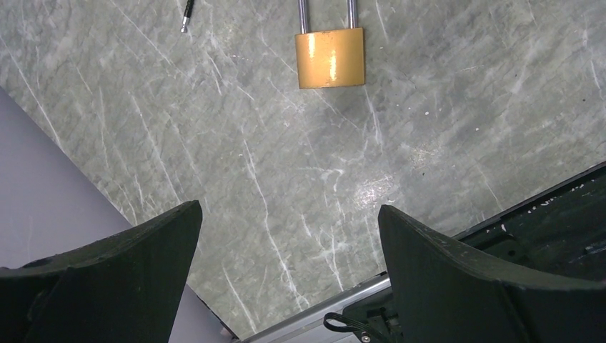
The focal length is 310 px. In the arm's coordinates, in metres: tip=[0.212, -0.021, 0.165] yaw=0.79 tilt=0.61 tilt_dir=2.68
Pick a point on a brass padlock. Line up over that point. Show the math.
Brass padlock: at (329, 49)
Where the gripper would land: (331, 142)
Gap right in the picture ≈ -0.002 m
Gap up in the picture ≈ 0.081 m
Picture right, in the arm's axes = (cos(yaw), sin(yaw)) = (cos(0.79), sin(0.79)) = (0.704, 0.710)
Picture up, in the arm's axes = (-sin(yaw), cos(yaw)) = (-0.710, 0.704)
Move = gap right * picture right + gap up * picture up = -0.002 * (0.704, 0.710) + 0.081 * (-0.710, 0.704) = (-0.059, 0.056) m
New position = tip + move = (0.212, -0.021) + (-0.059, 0.056) = (0.153, 0.035) m
Length of the move = sqrt((-0.059)^2 + 0.056^2) = 0.081 m
Already lined up (within 0.02 m)? 0.081 >= 0.02, so no
